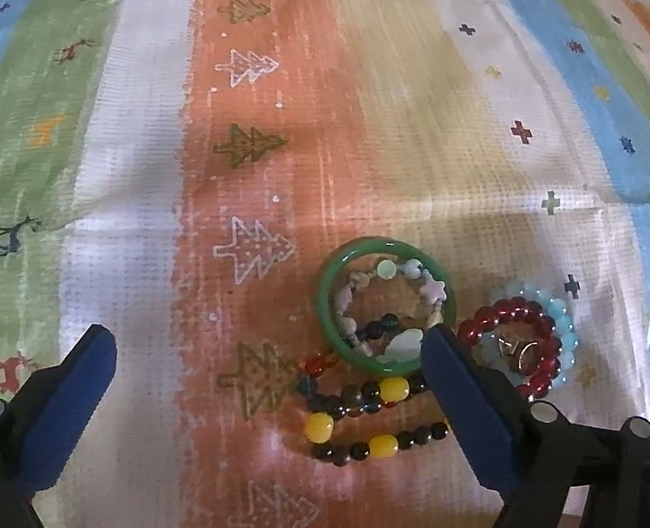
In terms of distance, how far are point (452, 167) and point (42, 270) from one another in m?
0.25

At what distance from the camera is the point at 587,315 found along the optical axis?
21.5 centimetres

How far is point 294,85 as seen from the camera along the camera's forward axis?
24.4cm

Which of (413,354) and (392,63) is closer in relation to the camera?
(413,354)

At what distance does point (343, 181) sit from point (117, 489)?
0.20 meters

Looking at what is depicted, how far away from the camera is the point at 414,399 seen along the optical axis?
19.2cm

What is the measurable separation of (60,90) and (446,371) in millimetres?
295

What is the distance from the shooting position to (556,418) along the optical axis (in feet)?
0.24

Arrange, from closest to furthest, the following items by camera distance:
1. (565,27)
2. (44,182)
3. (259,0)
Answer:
(44,182) < (259,0) < (565,27)

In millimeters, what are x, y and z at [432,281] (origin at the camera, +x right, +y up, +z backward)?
(57, -10, -203)

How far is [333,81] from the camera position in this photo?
250 mm

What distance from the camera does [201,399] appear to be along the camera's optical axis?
0.574 feet

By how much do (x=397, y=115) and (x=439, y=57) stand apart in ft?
0.26

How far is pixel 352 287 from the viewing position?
0.679ft

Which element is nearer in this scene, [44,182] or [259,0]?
[44,182]

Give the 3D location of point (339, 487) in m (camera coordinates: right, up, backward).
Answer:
(0.011, -0.109, -0.172)

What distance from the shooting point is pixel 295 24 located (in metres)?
0.26

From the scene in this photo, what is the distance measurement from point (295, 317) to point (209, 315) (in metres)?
0.04

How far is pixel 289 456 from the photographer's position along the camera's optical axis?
0.568 feet

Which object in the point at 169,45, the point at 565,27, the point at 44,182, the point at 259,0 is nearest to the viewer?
the point at 44,182

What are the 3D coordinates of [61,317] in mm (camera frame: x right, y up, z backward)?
(-136, -32, -174)

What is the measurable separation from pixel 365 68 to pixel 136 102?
16.1 centimetres

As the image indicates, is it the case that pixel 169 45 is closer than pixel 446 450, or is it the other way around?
pixel 446 450
